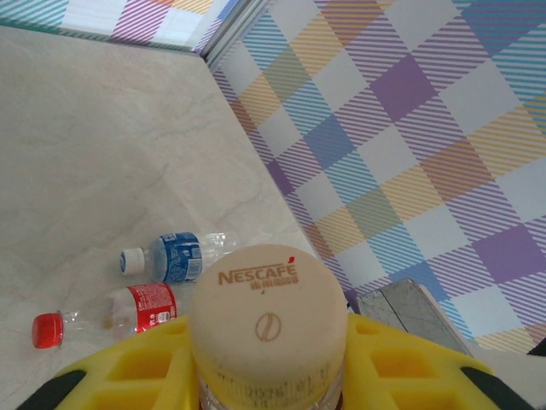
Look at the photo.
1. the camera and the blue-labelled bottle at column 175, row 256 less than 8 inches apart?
No
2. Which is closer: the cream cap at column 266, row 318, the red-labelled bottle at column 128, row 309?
Of the cream cap at column 266, row 318 and the red-labelled bottle at column 128, row 309, the one in front from the camera's view is the cream cap.
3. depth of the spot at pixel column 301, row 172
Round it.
The depth of the spot at pixel column 301, row 172 is 30 inches.
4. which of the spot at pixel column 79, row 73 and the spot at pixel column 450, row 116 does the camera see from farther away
Ranking the spot at pixel column 79, row 73 and the spot at pixel column 450, row 116 by depth, the farther comes out as the spot at pixel column 450, row 116.
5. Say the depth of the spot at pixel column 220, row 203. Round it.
The spot at pixel column 220, row 203 has a depth from the camera of 23 inches.
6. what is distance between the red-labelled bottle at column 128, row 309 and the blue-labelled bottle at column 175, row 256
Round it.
The blue-labelled bottle at column 175, row 256 lies at a distance from the red-labelled bottle at column 128, row 309 of about 3 inches.
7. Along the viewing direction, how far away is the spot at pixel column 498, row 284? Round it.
From the viewpoint of this photo, the spot at pixel column 498, row 284 is 24 inches away.
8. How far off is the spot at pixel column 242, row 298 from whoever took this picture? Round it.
From where the picture was taken, the spot at pixel column 242, row 298 is about 3 inches away.
